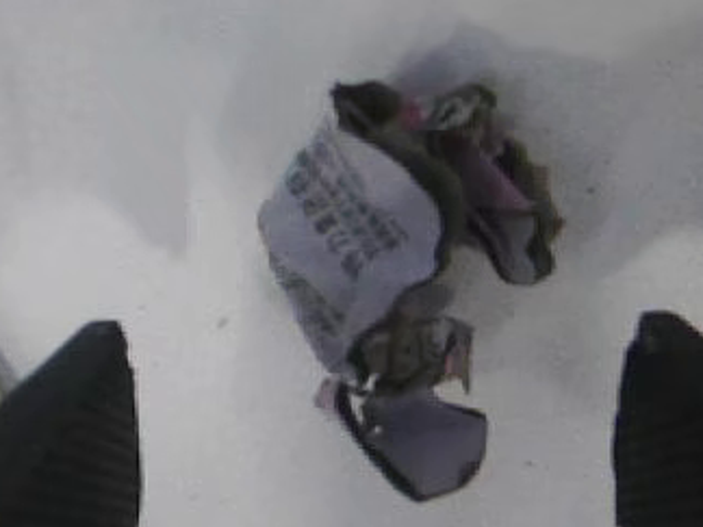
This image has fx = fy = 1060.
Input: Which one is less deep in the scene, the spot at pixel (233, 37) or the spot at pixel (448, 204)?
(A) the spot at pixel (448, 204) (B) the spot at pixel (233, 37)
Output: A
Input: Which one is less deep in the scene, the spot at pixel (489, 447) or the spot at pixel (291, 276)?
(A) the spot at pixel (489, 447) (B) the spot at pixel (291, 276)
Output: B
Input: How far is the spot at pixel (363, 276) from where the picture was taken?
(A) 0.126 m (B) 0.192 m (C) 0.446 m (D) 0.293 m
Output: A
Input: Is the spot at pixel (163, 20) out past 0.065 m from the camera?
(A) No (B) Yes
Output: B
